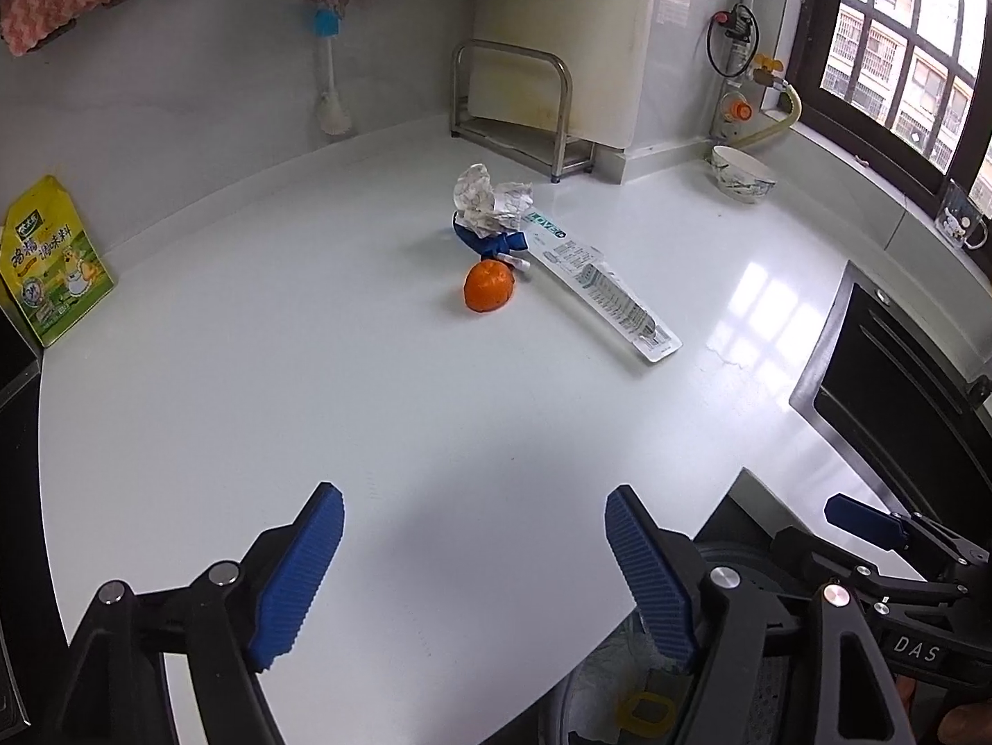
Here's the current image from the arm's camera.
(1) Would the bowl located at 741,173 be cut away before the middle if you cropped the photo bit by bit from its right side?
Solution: Yes
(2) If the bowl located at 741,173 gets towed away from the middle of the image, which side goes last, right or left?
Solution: Left
